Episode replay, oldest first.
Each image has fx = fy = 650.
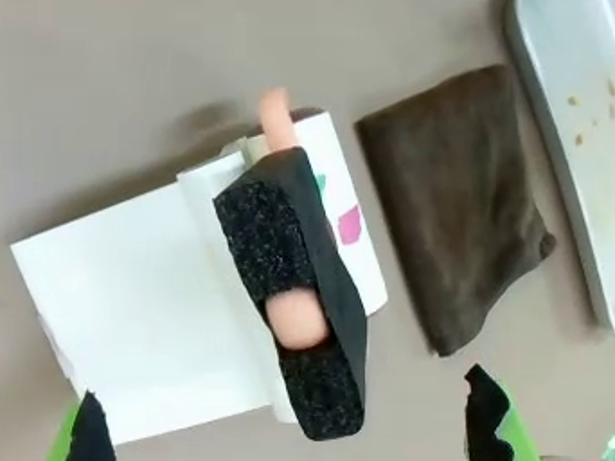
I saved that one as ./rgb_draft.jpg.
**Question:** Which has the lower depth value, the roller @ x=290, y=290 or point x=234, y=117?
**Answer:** Pretty sure it's the roller @ x=290, y=290.

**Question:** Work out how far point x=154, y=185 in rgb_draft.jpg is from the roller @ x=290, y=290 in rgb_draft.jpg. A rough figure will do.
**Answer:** Approximately 15 centimetres.

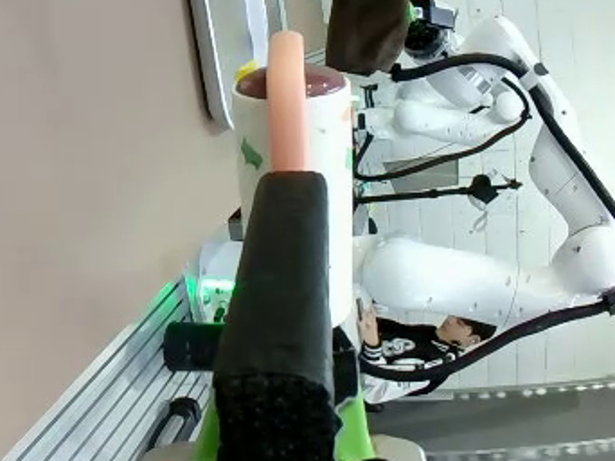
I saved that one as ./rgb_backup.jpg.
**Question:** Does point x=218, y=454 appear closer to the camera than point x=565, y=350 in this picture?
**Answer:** Yes

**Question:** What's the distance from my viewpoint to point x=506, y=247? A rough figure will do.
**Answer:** 388 centimetres.

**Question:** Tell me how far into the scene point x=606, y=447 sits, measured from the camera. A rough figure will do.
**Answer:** 365 centimetres or so.

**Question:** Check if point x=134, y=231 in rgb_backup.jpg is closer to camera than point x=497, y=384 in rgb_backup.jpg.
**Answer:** Yes

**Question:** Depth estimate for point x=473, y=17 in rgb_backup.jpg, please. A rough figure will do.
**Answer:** Estimated at 358 centimetres.

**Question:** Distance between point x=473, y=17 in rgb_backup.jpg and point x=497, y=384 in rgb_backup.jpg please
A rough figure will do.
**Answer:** Best guess: 241 centimetres.

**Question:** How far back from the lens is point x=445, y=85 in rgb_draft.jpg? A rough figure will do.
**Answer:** 45 centimetres, roughly.

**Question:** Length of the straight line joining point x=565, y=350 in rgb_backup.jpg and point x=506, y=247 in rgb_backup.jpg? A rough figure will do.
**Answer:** Best guess: 87 centimetres.

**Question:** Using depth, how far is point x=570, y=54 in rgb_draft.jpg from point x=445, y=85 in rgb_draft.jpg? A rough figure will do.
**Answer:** Around 25 centimetres.

